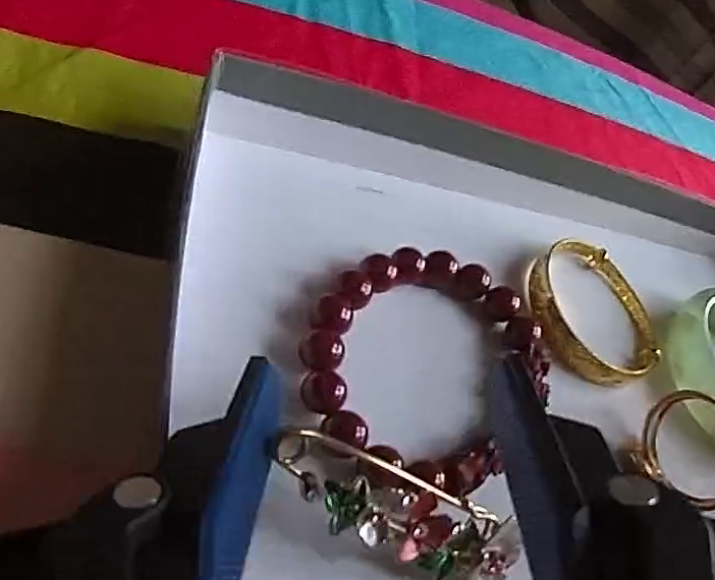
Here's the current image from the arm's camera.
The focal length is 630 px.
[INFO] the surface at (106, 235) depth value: 16.5 cm.
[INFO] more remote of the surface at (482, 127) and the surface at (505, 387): The surface at (482, 127).
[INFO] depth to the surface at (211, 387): 14.8 cm.
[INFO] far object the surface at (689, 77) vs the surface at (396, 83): The surface at (689, 77).
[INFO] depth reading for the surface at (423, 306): 19.0 cm.
